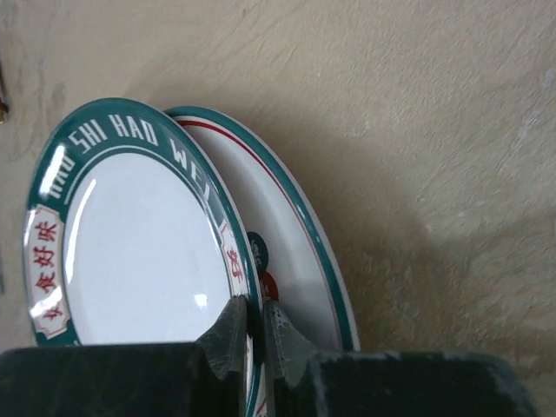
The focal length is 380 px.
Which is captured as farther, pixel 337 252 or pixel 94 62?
pixel 94 62

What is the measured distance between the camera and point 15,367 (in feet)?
0.10

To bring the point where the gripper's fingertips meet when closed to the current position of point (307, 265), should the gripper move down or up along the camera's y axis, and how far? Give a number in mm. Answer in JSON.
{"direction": "up", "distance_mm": 19}

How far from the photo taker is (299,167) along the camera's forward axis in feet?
0.50

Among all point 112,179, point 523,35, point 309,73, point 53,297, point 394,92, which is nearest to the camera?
point 523,35

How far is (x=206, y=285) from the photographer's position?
0.17 metres

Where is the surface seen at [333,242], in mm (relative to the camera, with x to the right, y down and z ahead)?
(21, 13, 145)

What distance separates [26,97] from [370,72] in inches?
15.58

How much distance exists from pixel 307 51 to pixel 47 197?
18.8cm

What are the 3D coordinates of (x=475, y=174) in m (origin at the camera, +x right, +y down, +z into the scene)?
(0.057, -0.010, 0.110)

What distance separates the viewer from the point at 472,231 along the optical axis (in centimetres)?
11.2

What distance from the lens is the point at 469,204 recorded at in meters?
0.11

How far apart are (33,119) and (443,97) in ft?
1.31

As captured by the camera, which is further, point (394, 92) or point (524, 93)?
point (394, 92)

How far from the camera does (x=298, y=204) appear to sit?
124 mm

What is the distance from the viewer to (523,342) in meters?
0.11

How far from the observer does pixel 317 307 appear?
0.12 metres

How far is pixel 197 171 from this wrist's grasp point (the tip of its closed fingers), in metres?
0.06

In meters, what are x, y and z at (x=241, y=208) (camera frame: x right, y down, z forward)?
(-0.014, 0.000, 0.141)

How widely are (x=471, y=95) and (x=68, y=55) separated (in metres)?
0.31

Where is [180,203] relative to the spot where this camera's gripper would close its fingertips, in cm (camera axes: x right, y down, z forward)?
(-3.9, -4.0, 3.3)

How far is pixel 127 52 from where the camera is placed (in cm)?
23.3

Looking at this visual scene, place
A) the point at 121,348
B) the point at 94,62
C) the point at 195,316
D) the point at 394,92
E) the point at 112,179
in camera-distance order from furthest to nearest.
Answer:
1. the point at 94,62
2. the point at 112,179
3. the point at 195,316
4. the point at 394,92
5. the point at 121,348

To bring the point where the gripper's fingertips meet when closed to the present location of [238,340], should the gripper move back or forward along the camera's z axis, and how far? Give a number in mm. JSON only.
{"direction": "back", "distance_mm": 54}

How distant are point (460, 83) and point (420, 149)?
0.070 ft

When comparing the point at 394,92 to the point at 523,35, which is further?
the point at 394,92

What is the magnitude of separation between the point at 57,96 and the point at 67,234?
150mm
